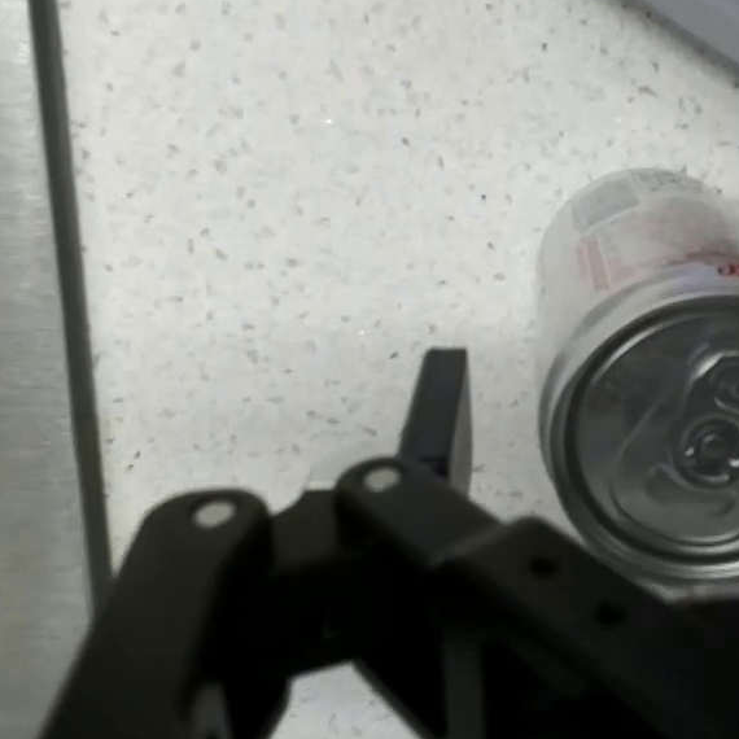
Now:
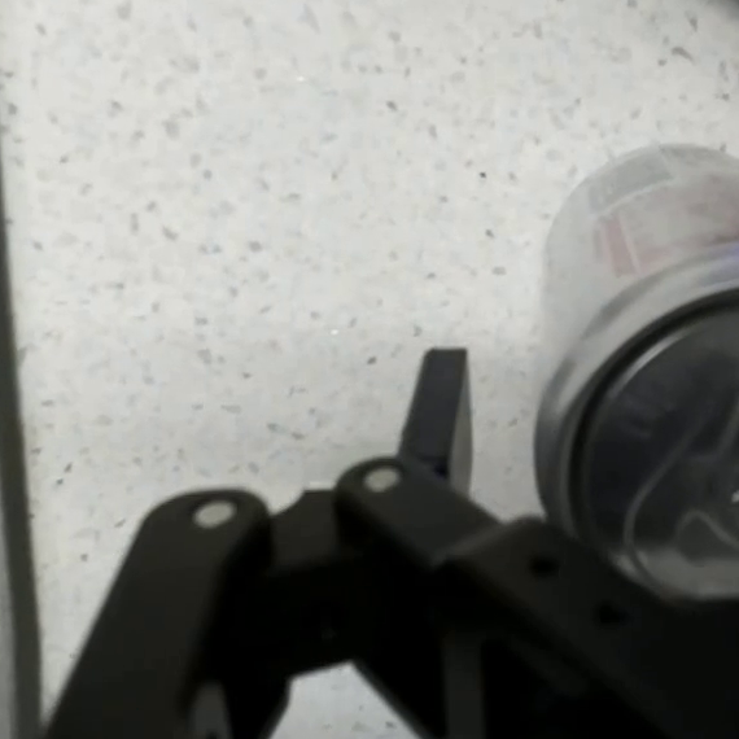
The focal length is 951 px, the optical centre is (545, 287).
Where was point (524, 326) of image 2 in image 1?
[522, 321]
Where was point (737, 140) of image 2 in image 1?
[695, 162]
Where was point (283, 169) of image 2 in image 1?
[315, 197]
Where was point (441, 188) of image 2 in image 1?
[448, 209]
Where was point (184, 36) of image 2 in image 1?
[229, 89]
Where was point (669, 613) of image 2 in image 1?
on the gripper
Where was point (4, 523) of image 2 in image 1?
[84, 502]
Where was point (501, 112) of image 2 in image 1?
[497, 144]
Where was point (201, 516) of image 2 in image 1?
on the gripper
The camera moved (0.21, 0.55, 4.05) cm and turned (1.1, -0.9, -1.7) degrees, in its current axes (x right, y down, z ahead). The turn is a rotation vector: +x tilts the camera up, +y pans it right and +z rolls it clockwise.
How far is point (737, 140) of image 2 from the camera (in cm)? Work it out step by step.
In image 1: (695, 162)
Lens distortion: small
With the camera's turn undone = (695, 162) rotated by (-1.1, 0.9, 1.7) degrees = (713, 185)
Disparity in y = 185 − 140 = 45 px
Pixels from centre = 185 − 287 = -102 px
Depth = (focal length × move down − pixels from centre × move ahead) / disparity = (951 × 0.55 − (-102) × 4.05) / 45 = (523.05 − (-413.1)) / 45 = 936.15 / 45 = 20.8 cm
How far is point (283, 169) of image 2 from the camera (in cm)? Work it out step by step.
In image 1: (315, 197)
Lens distortion: small
With the camera's turn undone = (315, 197) rotated by (-1.1, 0.9, 1.7) degrees = (334, 209)
Disparity in x = 334 − 283 = 51 px
Pixels from centre = 334 − 545 = -211 px
Depth = (focal length × move right − pixels from centre × move ahead) / disparity = (951 × 0.21 − (-211) × 4.05) / 51 = (199.71 − (-854.55)) / 51 = 1054.26 / 51 = 20.7 cm
